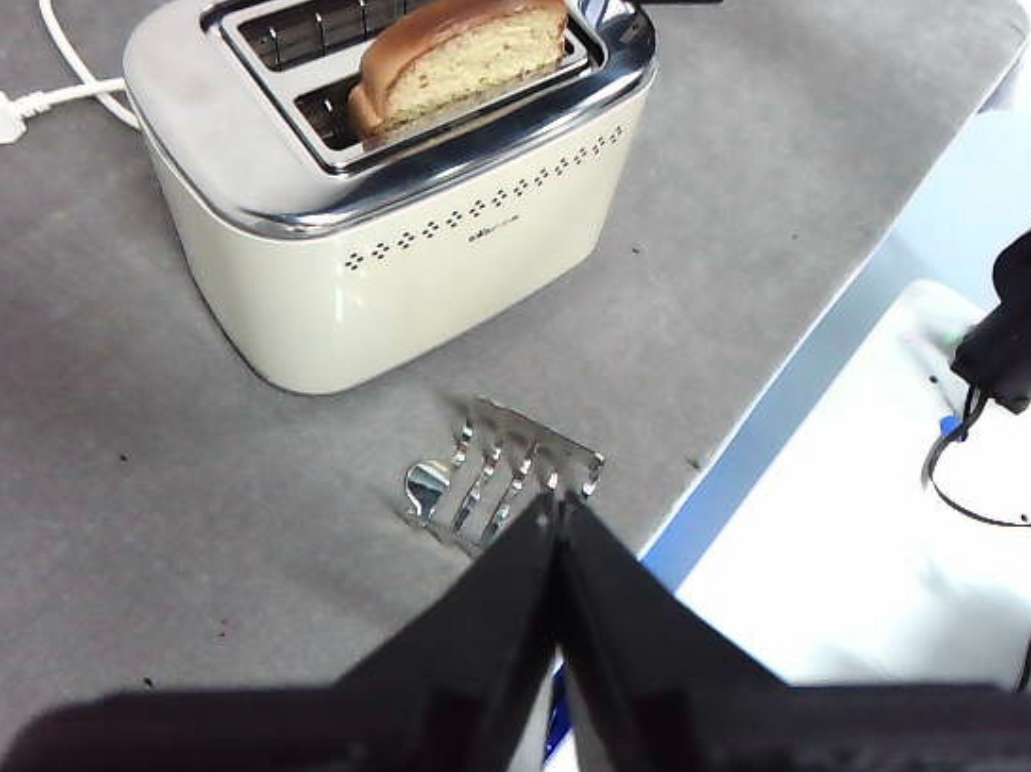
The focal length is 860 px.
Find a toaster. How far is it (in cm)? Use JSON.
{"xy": [342, 255], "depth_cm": 37.7}
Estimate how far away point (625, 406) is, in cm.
54.4
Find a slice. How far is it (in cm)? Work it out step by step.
Position in the image: (490, 34)
Edges: (352, 92), (564, 5)
Size in pixels = sqrt((564 - 352)^2 + (92 - 5)^2) = 229 px
Physical size ≈ 10.3 cm
Depth = focal length * physical size / size in pixels = 860 * 10.3 / 229 = 38.7 cm
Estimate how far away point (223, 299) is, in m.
0.459
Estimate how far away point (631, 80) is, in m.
0.427
